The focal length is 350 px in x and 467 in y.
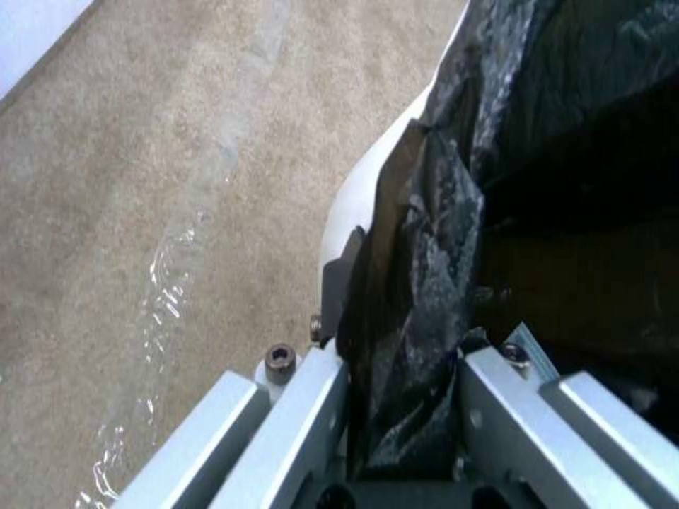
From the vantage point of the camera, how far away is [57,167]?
1.271 ft

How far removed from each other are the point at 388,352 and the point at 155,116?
1.594 ft

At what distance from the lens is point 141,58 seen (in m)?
0.493

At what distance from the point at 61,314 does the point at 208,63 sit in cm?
34.5

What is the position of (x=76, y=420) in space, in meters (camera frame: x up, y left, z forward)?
(-0.113, 0.238, 0.308)

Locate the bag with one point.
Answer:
(425,268)

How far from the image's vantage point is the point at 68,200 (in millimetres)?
378

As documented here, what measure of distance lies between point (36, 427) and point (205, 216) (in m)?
0.225

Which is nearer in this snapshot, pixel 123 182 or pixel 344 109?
pixel 123 182

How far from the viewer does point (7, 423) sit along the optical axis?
11.39 inches

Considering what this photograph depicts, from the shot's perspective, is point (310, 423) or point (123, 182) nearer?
point (310, 423)

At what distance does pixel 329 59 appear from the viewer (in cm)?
66.9

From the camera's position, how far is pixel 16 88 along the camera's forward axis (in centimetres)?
38.8

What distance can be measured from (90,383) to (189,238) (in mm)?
151

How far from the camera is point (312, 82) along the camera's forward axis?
2.041ft

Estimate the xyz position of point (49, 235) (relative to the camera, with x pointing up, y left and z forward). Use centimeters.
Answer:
(1.4, 30.4, 35.6)

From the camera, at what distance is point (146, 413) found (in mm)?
332

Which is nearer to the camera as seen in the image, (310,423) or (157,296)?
(310,423)
